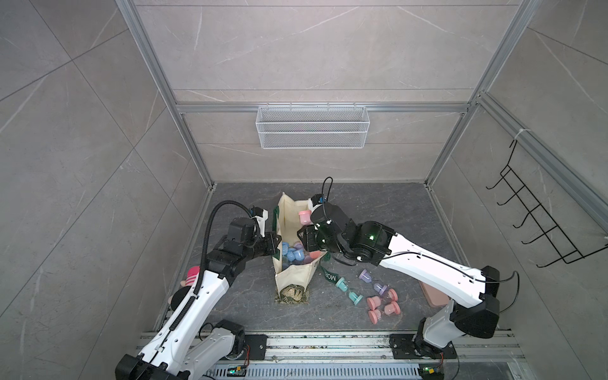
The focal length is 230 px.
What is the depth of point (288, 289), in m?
0.830
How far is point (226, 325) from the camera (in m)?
0.665
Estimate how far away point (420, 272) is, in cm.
44.6
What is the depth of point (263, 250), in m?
0.666
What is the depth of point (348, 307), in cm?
83.3
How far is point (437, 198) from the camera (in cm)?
123.8
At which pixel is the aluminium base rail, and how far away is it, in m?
(398, 350), 0.743 m
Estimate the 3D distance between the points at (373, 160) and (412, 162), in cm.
19.5
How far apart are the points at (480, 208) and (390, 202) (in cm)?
36.6
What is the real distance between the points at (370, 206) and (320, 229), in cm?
68.8
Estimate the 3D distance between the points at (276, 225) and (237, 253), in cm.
25.9
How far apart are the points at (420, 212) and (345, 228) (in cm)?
76.3
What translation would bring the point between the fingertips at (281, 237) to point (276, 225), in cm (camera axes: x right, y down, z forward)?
-2.3, -3.7, 4.6
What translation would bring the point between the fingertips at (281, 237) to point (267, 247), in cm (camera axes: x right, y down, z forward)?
-2.8, 1.2, -9.9
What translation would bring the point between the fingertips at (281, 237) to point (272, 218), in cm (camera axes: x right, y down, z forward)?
-4.1, -6.0, 7.6
